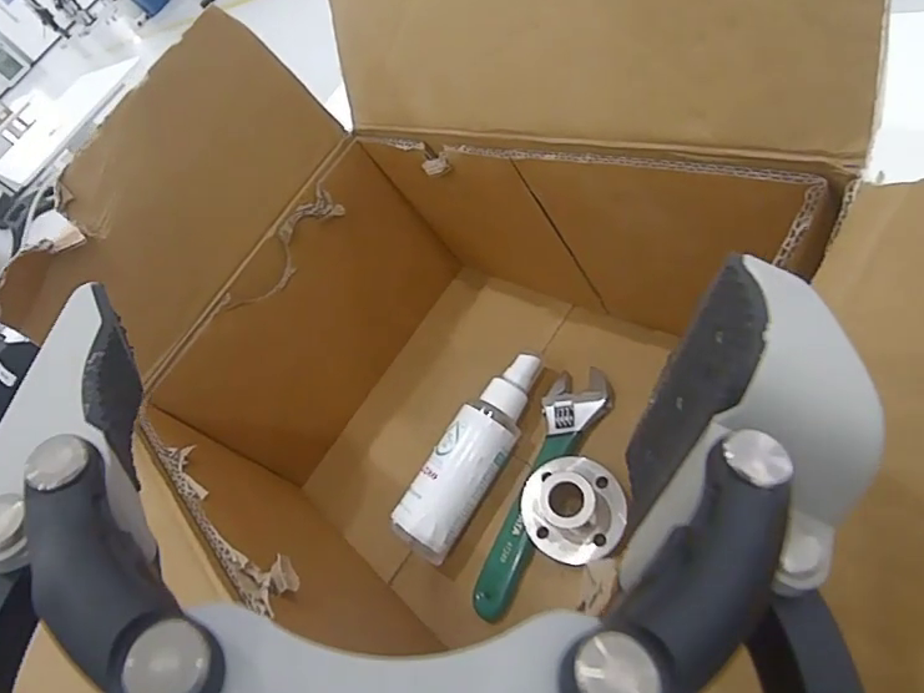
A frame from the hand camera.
The white spray bottle narrower than 4 in? Reply YES or NO. -> YES
How do I get the white spray bottle at (x=469, y=458) to the location of the green handle at (x=508, y=559)? Answer in camera directions: left/right, up/down, forward/back. -> Right by 0.7 in, down by 1.8 in, back by 1.2 in
